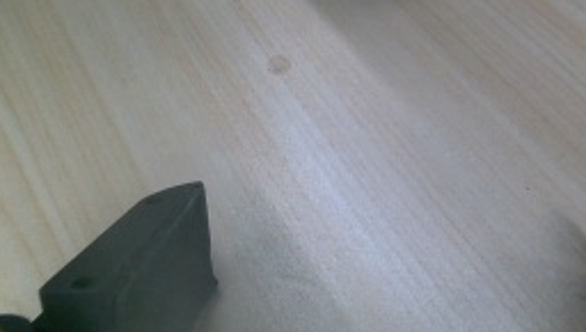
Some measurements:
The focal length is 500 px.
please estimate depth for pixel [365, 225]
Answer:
About 10.5 centimetres
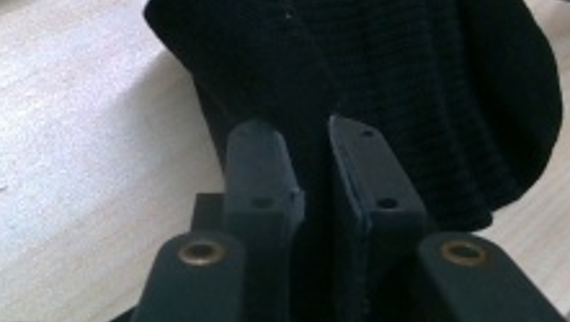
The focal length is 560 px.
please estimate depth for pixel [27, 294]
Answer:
About 13.0 centimetres
